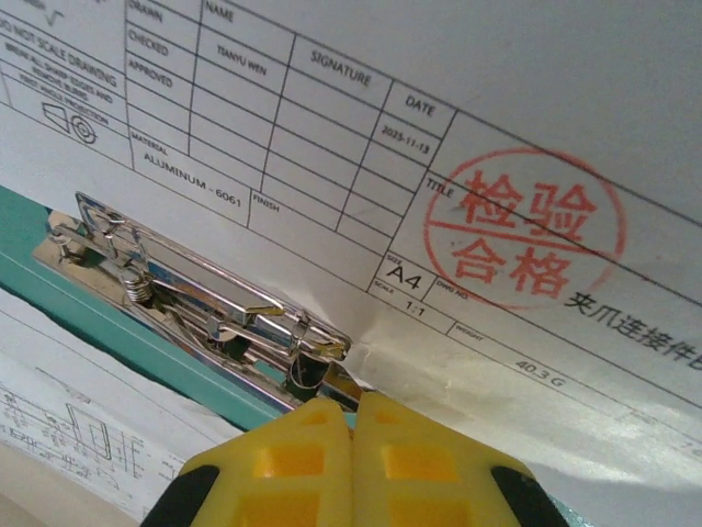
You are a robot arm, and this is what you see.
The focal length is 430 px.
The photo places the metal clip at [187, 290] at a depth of ten centimetres.
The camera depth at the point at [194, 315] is eleven centimetres.
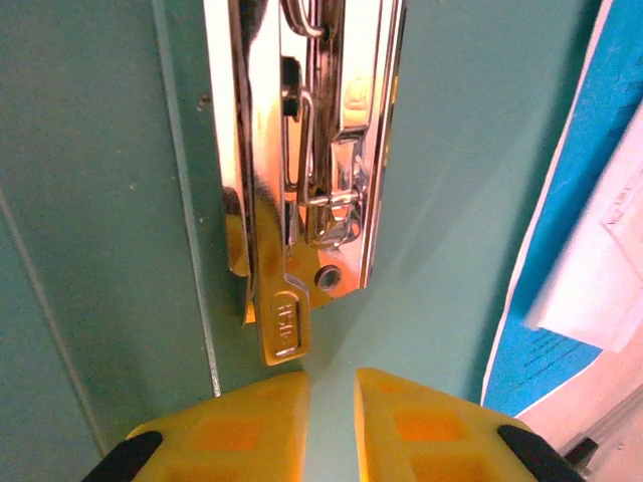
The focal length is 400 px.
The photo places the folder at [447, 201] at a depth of nine centimetres.
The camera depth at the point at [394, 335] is eleven centimetres.
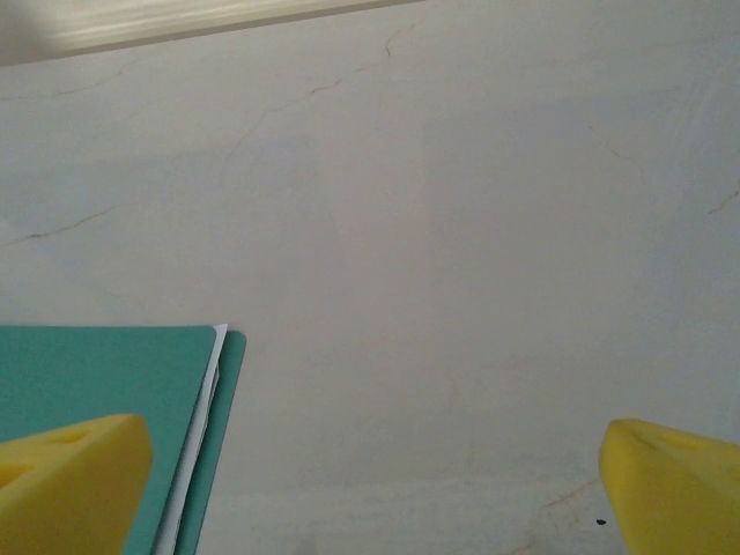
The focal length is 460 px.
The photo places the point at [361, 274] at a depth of twenty centimetres.
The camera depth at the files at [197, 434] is sixteen centimetres.
